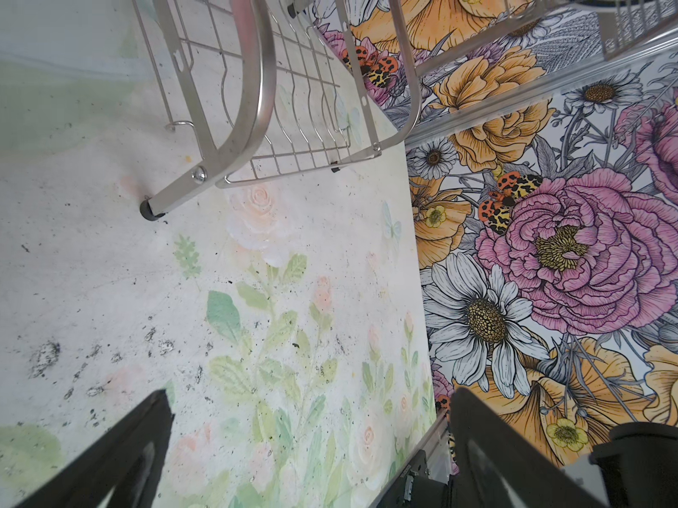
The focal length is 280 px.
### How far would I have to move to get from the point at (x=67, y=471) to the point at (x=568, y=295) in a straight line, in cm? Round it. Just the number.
85

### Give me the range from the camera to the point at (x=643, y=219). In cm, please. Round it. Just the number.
65

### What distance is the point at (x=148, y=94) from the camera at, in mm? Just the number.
220

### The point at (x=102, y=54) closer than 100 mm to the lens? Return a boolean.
False

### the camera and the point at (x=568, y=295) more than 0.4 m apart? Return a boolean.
True

